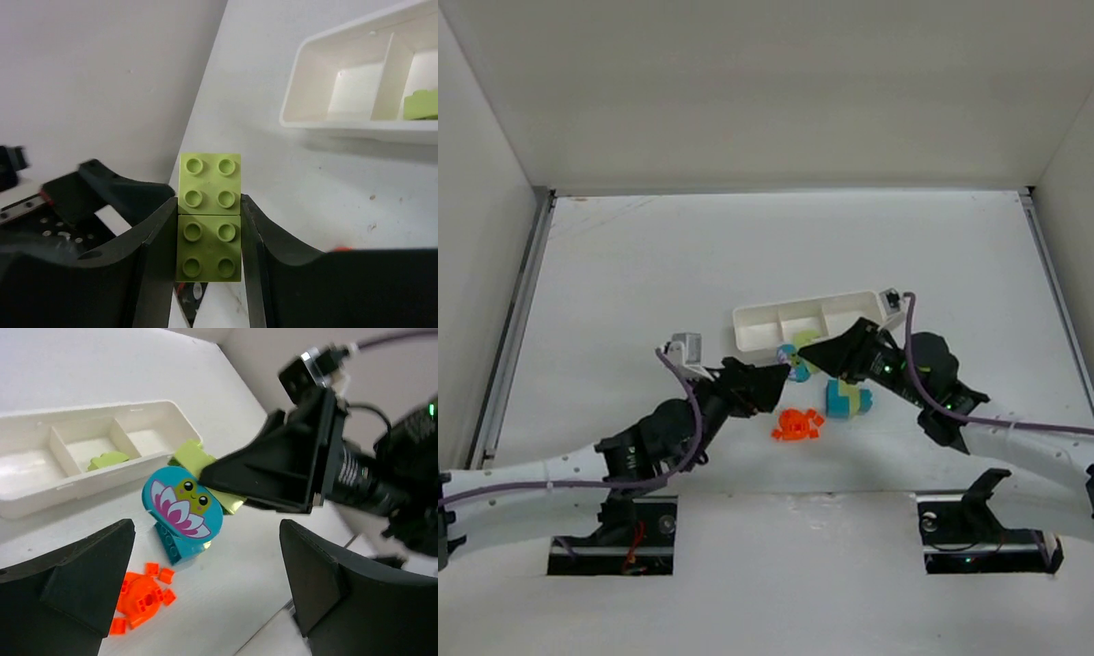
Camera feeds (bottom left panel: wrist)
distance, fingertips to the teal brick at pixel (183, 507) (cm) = 4
